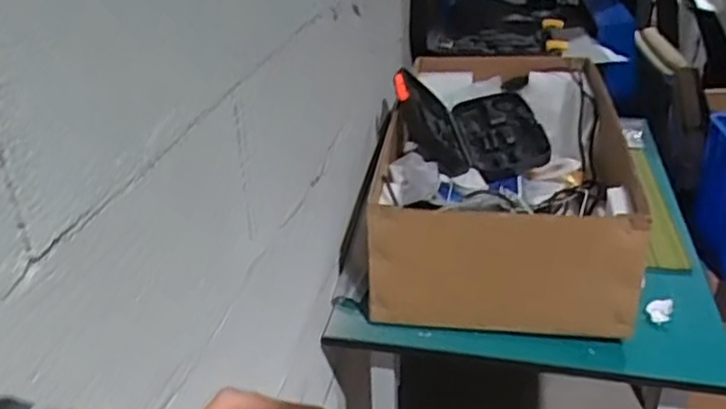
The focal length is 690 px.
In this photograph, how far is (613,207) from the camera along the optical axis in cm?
104.2

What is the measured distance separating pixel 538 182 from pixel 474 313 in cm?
30.3

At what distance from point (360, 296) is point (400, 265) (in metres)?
0.122

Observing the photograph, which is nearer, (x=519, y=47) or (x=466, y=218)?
(x=466, y=218)

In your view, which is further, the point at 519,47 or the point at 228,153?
the point at 519,47

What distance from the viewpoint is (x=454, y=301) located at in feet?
3.336

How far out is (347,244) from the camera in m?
1.146

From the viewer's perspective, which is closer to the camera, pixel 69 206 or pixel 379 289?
pixel 69 206

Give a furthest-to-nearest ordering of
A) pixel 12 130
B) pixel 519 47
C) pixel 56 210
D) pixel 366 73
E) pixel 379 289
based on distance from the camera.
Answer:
pixel 519 47, pixel 366 73, pixel 379 289, pixel 56 210, pixel 12 130

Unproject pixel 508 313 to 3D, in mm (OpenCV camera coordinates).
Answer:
(212, 160, 1013)

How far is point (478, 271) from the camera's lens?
0.975m

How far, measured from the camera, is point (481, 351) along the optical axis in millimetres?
1016

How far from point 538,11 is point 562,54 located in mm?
403

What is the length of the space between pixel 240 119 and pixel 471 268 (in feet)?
1.457

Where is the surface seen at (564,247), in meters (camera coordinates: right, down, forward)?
(0.268, 0.058, 0.924)

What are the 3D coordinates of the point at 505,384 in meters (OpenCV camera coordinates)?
(0.359, 0.453, 1.747)

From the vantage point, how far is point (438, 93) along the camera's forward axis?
4.480 feet

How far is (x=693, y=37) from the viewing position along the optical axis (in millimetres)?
2432

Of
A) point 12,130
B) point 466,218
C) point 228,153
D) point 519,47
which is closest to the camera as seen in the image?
point 12,130

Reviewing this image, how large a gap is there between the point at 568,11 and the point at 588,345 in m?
1.077

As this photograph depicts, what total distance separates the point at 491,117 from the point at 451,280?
0.411m

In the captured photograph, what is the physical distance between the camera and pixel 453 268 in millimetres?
980

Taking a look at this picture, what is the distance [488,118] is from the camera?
4.215 ft
